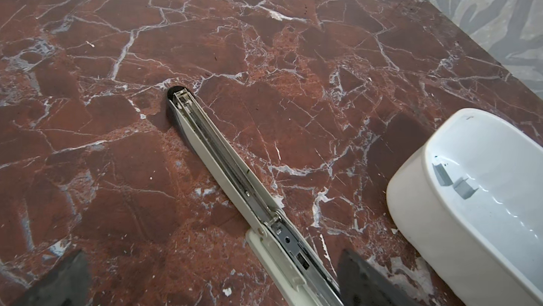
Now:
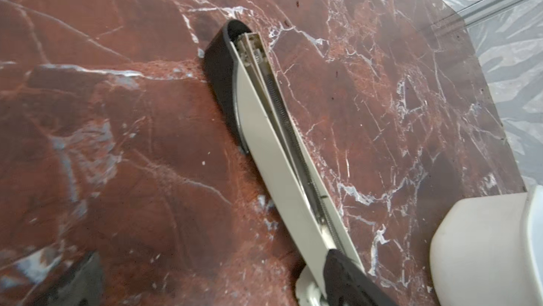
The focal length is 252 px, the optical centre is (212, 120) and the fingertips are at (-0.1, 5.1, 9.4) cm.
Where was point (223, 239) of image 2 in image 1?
[170, 220]
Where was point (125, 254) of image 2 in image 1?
[105, 236]
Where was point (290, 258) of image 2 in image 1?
[228, 224]
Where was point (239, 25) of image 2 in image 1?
[173, 89]
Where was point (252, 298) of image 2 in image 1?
[197, 253]
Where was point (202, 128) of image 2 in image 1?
[148, 158]
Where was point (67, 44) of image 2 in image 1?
[63, 139]
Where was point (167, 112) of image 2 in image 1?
[123, 156]
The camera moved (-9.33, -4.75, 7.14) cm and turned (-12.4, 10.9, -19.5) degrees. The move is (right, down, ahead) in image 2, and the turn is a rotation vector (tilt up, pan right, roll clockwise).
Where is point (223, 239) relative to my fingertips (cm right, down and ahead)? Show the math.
Match in image 1: (170, 220)
Lens distortion: small
With the camera's turn undone = (170, 220) rotated by (12.4, -10.9, 19.5) degrees = (100, 138)
Parallax in x = 100 - 223 = -123 px
Pixels from centre = 100 - 212 = -112 px
Depth = (focal length * move right - pixels from centre * move ahead) / parallax = (252 * (-9.33) - (-112) * 7.14) / (-123) = (-2351.16 - (-799.68)) / (-123) = -1551.48 / (-123) = 12.6 cm
Right of the camera: about 0.6 cm
Down from the camera: about 5.6 cm
From the fingertips = (right, down, depth) - fingertips = (0.6, 5.6, 12.6) - (-0.1, 5.1, 9.4) = (0.7, 0.5, 3.2) cm
Between the fingers? no
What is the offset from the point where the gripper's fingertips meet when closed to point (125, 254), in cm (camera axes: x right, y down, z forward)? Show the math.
Match in image 1: (105, 236)
Lens distortion: small
With the camera's turn undone = (105, 236) rotated by (12.4, -10.9, 19.5) degrees = (25, 134)
Parallax in y = 134 - 254 = -120 px
Pixels from centre = 134 - 120 = 14 px
Depth = (focal length * move down - pixels from centre * move ahead) / parallax = (252 * (-4.75) - 14 * 7.14) / (-120) = (-1197 - 99.96) / (-120) = -1296.96 / (-120) = 10.8 cm
Right of the camera: about -3.7 cm
Down from the camera: about 5.4 cm
From the fingertips = (right, down, depth) - fingertips = (-3.7, 5.4, 10.8) - (-0.1, 5.1, 9.4) = (-3.6, 0.3, 1.4) cm
Between the fingers? maybe
